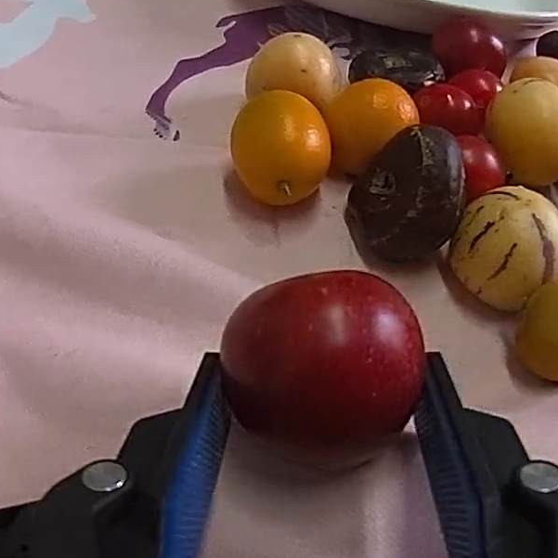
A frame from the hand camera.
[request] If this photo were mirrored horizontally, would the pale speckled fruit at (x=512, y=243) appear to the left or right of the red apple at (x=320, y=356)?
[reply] Left
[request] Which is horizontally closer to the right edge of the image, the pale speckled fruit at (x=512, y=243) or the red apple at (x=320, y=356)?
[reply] The pale speckled fruit
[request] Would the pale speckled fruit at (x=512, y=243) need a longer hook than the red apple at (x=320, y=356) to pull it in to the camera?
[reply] Yes
